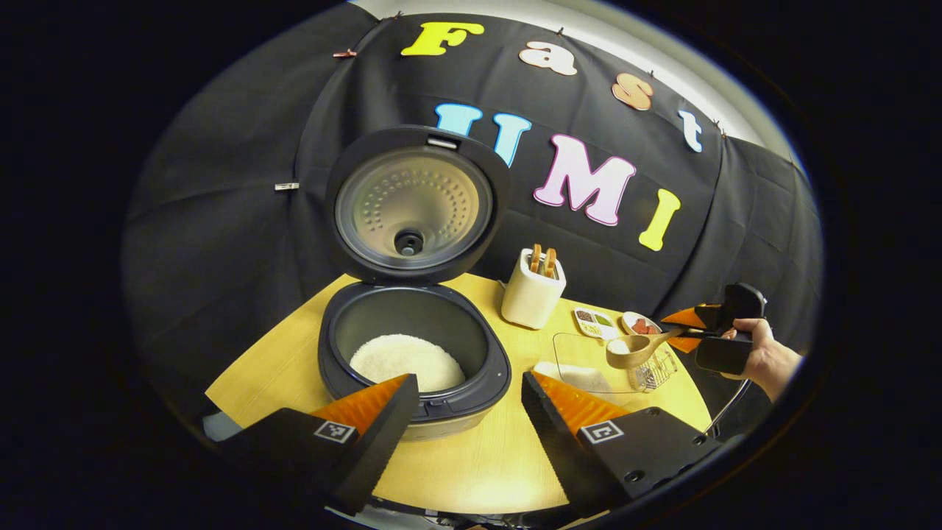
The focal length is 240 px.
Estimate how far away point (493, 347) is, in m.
0.28
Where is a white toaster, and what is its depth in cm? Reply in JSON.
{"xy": [531, 293], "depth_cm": 54.6}
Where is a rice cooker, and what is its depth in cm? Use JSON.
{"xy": [412, 361], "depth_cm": 32.3}
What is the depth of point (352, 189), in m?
0.23
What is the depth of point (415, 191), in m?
0.27
